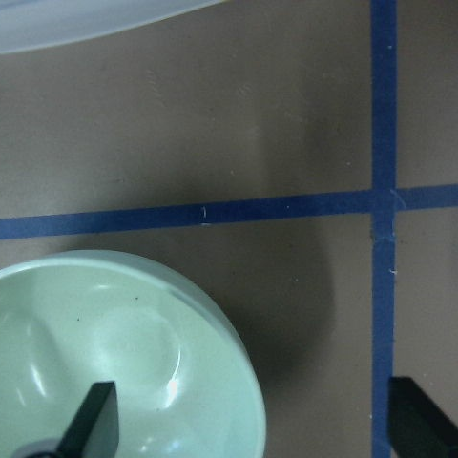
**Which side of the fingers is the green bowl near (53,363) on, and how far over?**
9.4 cm left

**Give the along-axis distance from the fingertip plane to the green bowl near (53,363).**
6.3 cm

